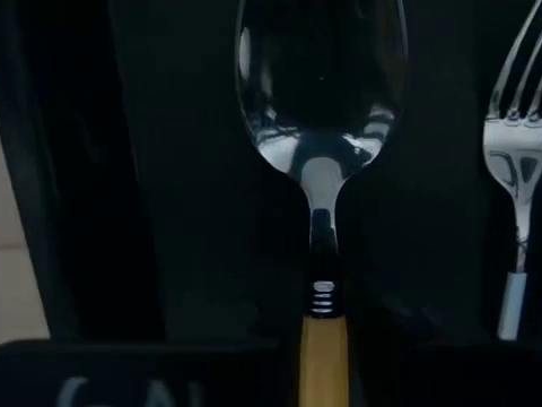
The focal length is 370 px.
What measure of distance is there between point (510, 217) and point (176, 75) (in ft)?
0.339

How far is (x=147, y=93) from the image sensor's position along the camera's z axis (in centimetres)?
9.9

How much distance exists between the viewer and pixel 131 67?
0.098 metres

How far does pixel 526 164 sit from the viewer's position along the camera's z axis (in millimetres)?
99

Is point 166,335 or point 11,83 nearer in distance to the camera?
point 11,83

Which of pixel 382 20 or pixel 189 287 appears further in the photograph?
pixel 189 287

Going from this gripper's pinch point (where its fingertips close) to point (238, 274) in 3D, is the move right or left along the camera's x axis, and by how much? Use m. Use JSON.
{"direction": "left", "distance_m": 0.027}

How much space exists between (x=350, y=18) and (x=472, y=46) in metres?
0.034

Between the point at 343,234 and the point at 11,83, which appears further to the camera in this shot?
the point at 343,234

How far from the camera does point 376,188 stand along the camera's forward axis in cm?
10.3

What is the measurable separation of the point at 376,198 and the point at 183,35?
6.8cm

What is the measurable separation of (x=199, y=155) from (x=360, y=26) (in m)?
0.053

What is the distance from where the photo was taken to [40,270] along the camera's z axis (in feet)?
0.317

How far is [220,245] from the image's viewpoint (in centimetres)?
10.9

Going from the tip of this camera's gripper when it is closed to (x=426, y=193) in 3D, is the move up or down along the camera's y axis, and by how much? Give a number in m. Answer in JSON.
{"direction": "up", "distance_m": 0.023}

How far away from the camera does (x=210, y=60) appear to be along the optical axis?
3.81 inches

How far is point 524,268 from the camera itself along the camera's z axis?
108mm

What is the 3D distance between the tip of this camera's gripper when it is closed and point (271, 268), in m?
0.017

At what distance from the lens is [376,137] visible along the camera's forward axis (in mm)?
94

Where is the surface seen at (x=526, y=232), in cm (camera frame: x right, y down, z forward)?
(7.7, 0.9, 10.4)

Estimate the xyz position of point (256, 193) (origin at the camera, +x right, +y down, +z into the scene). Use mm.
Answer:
(-4, -3, 105)

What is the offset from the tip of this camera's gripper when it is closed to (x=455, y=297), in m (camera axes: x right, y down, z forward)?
(0.040, 0.009, 0.002)

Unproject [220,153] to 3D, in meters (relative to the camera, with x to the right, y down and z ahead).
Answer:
(-0.014, -0.014, 0.103)

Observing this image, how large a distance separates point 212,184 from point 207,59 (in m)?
0.033

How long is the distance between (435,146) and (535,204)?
37mm
